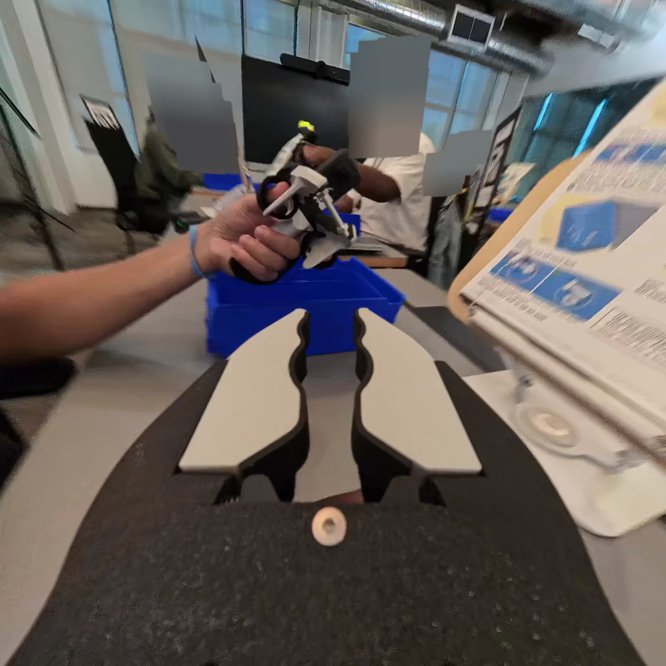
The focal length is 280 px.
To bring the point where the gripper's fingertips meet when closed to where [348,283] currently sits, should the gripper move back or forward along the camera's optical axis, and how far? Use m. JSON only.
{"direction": "forward", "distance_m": 0.467}

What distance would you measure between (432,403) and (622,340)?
27.2cm

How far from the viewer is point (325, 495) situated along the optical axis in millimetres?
263

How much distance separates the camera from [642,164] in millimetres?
277

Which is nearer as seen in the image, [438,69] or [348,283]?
[348,283]

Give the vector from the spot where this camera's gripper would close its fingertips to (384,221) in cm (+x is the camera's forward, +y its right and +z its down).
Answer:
(116.7, 24.2, -51.5)

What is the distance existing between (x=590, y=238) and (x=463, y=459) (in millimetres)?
347

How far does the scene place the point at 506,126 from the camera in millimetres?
980

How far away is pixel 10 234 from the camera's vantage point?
2777 millimetres

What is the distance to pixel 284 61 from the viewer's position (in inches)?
117.55

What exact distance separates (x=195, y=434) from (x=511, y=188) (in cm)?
355.3

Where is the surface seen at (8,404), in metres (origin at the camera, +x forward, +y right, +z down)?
(1.140, -1.326, 0.294)

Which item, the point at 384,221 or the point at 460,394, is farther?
the point at 384,221

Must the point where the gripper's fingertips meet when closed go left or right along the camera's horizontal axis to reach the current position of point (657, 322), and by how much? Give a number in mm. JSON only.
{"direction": "right", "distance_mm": 264}

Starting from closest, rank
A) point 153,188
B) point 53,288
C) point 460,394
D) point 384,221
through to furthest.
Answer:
point 460,394 → point 53,288 → point 384,221 → point 153,188

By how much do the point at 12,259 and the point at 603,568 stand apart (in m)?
3.629

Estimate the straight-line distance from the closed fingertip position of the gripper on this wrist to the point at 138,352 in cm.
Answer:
38.5

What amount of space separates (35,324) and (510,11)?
249.93 inches

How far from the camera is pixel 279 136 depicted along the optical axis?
10.944ft

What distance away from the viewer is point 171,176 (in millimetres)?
1847

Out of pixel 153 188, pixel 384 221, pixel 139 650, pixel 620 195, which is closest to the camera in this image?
pixel 139 650

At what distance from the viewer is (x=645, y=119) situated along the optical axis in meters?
0.293

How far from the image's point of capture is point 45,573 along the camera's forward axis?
192 mm

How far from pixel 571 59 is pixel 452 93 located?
5.455 feet

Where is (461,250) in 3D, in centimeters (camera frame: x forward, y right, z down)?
(138.7, 63.8, -41.1)

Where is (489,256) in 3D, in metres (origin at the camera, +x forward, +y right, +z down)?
(0.371, 0.209, -0.101)

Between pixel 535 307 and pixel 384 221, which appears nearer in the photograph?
pixel 535 307
